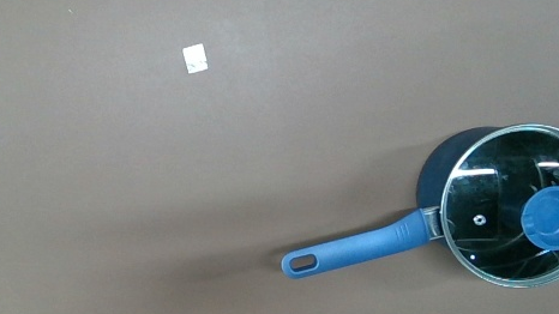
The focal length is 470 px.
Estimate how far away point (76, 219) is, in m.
0.576
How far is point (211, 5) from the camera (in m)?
0.547
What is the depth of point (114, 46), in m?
0.555
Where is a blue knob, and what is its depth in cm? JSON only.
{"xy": [554, 225], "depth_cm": 43.3}
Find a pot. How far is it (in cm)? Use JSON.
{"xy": [506, 193], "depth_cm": 47.3}
